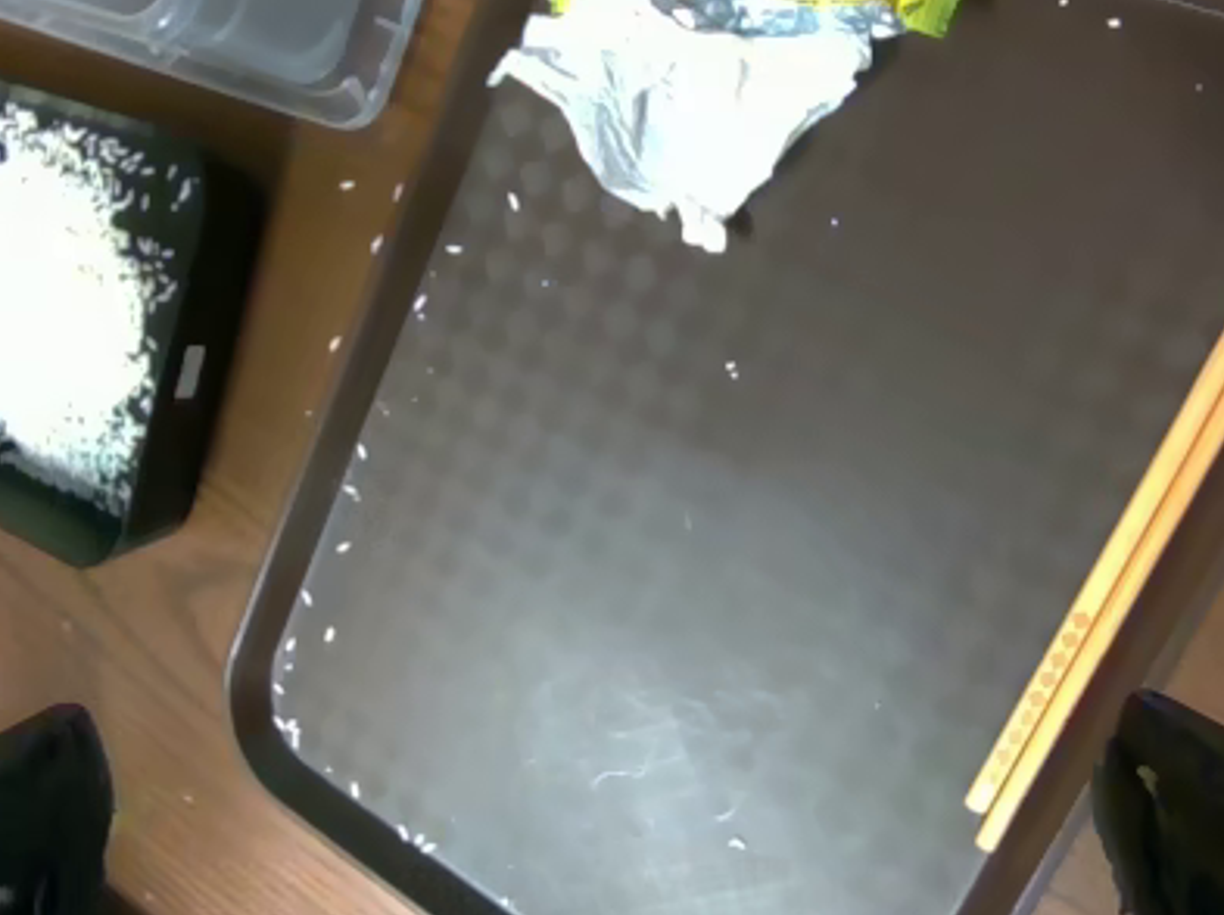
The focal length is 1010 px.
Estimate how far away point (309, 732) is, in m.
0.425
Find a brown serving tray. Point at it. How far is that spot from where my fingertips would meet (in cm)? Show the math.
Where the fingertips would meet: pixel (583, 790), depth ≈ 9.5 cm
Brown serving tray: pixel (668, 592), depth ≈ 36.4 cm
Ahead = object depth - fingertip depth = 36.4 - 9.5 = 26.9 cm
Right of the fingertips ≈ 3.0 cm
Down from the fingertips ≈ 2.8 cm
Distance = √(ahead² + right² + down²) = √(26.9² + 3.0² + 2.8²) = 27.2 cm
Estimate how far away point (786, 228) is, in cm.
34.5
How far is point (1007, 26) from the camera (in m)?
0.318
